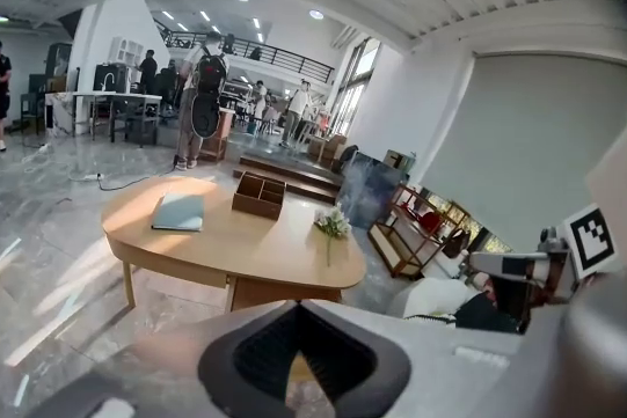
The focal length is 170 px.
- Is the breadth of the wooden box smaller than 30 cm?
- Yes.
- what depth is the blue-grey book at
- Looks like 50.8 cm.
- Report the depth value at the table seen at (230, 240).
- I'd estimate 50.6 cm.
